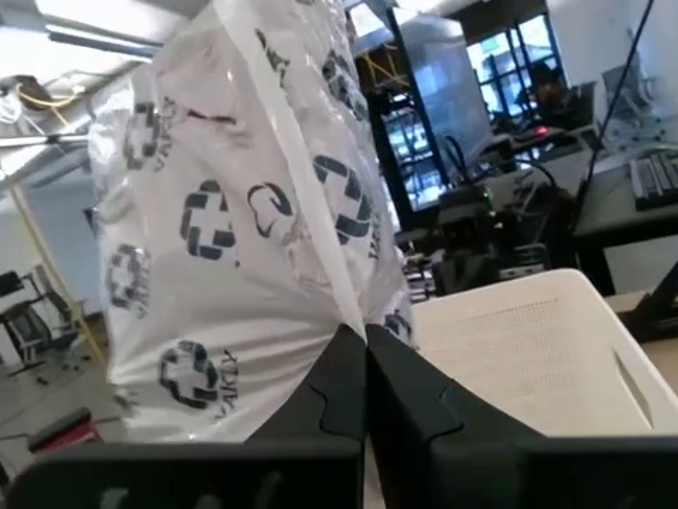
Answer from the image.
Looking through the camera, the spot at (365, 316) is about 111 millimeters away.
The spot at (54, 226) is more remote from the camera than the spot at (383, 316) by 4636 millimeters.
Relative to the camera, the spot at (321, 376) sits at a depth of 77 millimeters.
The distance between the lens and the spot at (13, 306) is 4569 millimeters.
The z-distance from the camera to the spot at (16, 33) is 2867 millimeters.
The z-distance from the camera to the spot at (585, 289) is 418 millimeters.
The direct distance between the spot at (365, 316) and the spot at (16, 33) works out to 3771 millimeters.
